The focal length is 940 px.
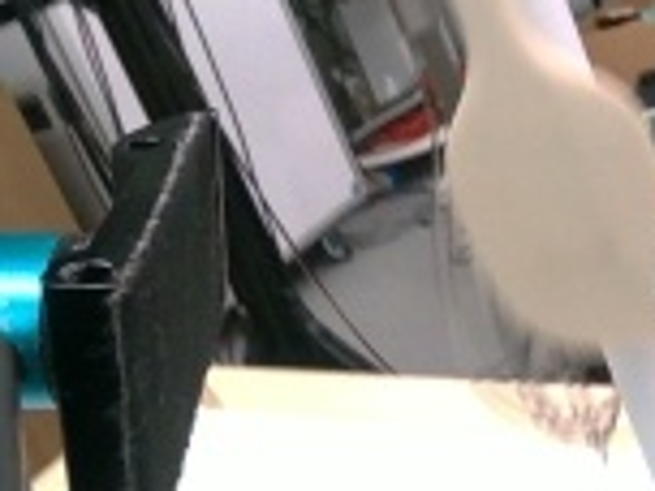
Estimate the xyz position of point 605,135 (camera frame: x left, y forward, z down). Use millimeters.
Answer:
(-54, 180, -22)

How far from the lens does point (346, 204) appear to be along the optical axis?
277.6 cm

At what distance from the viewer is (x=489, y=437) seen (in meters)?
0.553

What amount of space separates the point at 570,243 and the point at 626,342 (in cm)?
2.6

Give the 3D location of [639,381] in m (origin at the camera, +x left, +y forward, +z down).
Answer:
(-0.068, 0.205, 0.029)

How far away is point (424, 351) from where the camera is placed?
2.080 m

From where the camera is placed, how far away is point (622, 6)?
2.801 metres

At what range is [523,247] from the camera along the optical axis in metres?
0.197

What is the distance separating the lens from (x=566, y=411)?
1.784ft

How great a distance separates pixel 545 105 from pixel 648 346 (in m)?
0.058

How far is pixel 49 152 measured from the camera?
2.280 metres

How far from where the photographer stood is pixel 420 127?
3.030 m

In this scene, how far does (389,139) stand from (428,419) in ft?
8.174

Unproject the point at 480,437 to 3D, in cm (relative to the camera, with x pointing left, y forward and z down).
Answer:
(-9.0, 55.7, 11.0)

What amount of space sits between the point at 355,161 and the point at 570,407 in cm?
229.2

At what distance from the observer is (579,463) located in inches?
19.62
